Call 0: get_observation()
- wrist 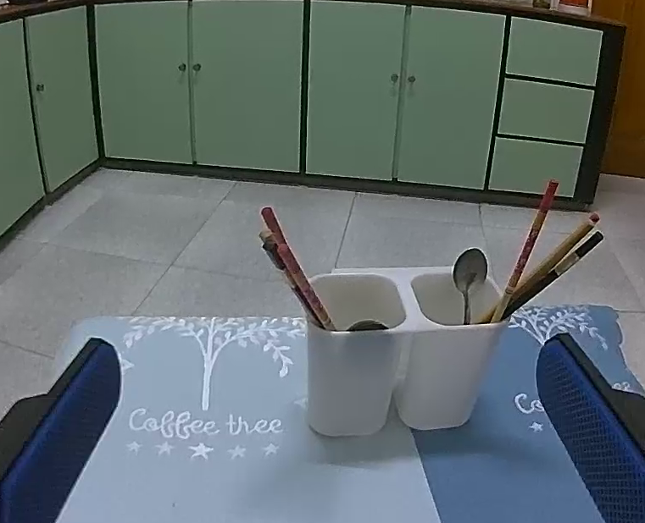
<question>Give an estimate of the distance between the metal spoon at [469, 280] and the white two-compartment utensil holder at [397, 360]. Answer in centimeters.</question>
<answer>9.2</answer>
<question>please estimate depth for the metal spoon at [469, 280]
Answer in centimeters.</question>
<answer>41.1</answer>
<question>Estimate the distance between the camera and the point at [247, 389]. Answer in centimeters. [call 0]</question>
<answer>46.1</answer>
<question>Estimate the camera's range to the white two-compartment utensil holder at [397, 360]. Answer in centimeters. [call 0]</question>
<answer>37.6</answer>
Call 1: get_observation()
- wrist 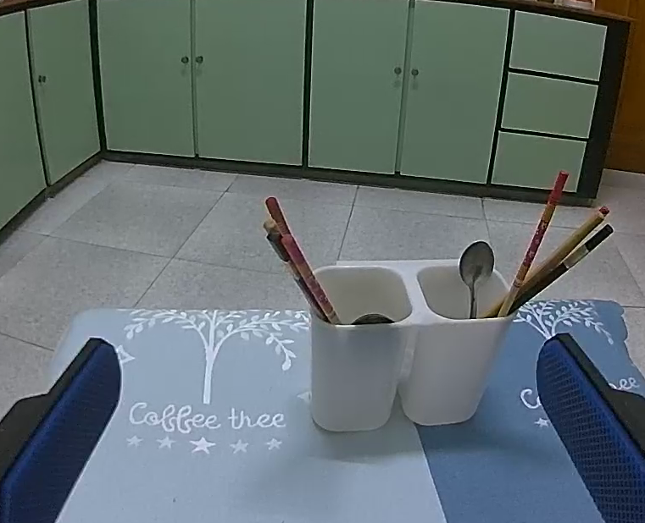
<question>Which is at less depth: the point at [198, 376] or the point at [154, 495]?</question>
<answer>point at [154, 495]</answer>
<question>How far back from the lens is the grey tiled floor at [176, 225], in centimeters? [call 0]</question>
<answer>178.4</answer>
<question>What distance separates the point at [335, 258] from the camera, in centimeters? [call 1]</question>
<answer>160.4</answer>
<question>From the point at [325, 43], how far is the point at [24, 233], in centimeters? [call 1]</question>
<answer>129.5</answer>
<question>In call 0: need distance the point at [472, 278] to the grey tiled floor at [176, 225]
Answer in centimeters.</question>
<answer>152.0</answer>
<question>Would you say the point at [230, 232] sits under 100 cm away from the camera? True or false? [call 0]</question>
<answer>False.</answer>
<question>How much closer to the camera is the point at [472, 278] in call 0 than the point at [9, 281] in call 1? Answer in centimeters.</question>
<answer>97.9</answer>
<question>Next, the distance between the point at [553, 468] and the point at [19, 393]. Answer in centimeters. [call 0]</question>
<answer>113.2</answer>
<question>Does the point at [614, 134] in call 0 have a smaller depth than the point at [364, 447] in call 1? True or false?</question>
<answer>False.</answer>
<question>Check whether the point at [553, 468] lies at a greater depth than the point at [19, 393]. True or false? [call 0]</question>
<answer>False.</answer>
